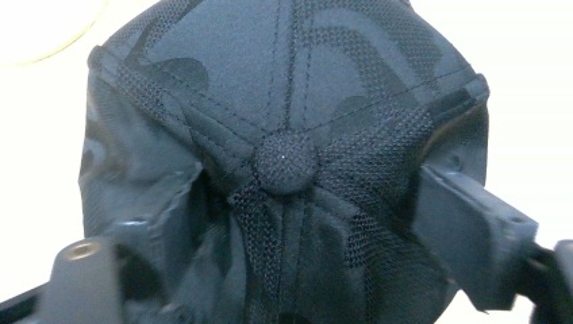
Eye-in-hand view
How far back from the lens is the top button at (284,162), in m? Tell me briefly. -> From the lens, the top button at (284,162) is about 0.076 m away.
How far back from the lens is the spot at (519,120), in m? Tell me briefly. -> From the lens, the spot at (519,120) is about 0.206 m away.
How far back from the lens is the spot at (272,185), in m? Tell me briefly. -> From the lens, the spot at (272,185) is about 0.076 m away.
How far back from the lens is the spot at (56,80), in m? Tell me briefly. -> From the lens, the spot at (56,80) is about 0.204 m away.
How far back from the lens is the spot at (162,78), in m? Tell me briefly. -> From the lens, the spot at (162,78) is about 0.082 m away.
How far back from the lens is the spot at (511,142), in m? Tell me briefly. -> From the lens, the spot at (511,142) is about 0.204 m away.
